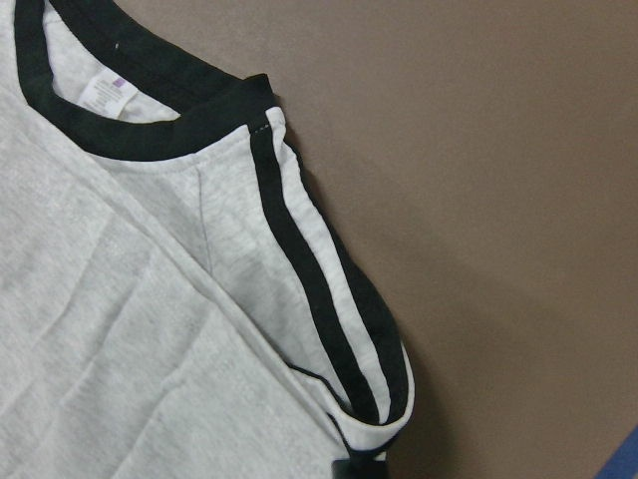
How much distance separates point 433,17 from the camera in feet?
0.69

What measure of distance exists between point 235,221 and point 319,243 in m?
0.04

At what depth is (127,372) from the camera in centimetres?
21.0

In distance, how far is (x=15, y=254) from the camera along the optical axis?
0.765 feet

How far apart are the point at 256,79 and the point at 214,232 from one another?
75 millimetres

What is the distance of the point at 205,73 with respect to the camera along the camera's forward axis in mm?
228

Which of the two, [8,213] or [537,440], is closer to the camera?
[537,440]

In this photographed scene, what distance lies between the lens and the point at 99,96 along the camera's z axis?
24.0 centimetres

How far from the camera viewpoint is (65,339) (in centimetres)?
22.0

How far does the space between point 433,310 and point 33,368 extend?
191 millimetres

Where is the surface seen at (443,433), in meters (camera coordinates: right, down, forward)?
(0.050, 0.080, 0.188)

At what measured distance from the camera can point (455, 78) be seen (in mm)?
206

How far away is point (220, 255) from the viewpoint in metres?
0.21

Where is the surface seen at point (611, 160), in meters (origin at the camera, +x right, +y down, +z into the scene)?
(0.119, -0.032, 0.189)

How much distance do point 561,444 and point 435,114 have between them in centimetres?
14.5

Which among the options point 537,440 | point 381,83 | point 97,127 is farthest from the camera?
point 97,127

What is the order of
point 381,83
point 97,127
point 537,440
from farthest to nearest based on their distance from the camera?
point 97,127 > point 381,83 > point 537,440

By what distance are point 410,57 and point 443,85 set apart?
2.1cm

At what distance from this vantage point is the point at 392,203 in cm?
20.4

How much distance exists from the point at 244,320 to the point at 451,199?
0.339ft

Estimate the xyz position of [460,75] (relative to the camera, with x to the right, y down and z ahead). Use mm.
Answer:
(62, -73, 206)

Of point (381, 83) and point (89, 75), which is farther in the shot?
point (89, 75)

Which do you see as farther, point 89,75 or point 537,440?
point 89,75
